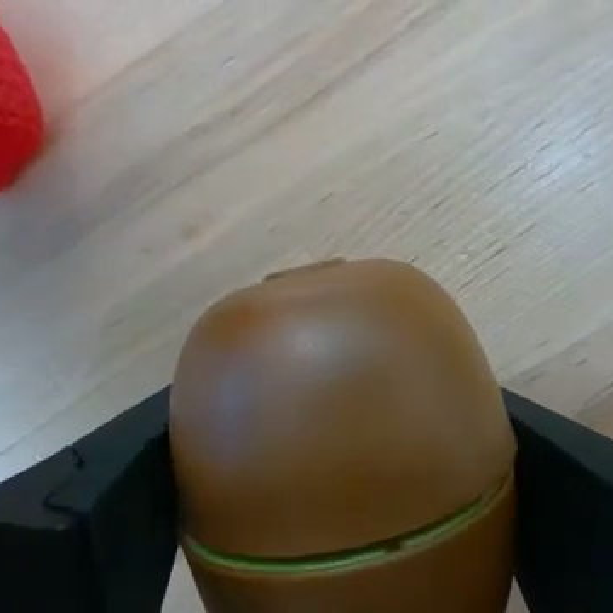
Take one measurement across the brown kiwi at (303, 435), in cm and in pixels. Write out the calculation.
Actual size ≈ 4.9 cm
Edges: (169, 435), (515, 435)
Size in the image = 515 - 169 = 346 px
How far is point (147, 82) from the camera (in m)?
0.096
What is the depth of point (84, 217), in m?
0.100
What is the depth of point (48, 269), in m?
0.102
